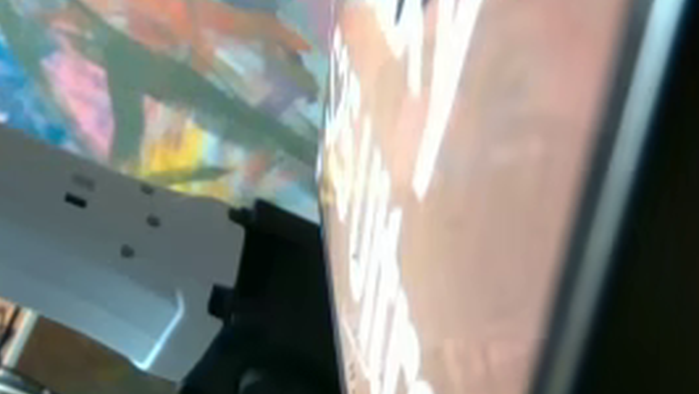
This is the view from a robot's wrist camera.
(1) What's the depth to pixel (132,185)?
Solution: 33.3 cm.
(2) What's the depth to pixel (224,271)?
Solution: 33.2 cm.
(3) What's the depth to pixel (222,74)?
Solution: 108.2 cm.
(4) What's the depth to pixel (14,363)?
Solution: 145.1 cm.
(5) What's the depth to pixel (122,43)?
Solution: 107.0 cm.
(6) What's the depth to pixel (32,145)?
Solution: 32.2 cm.
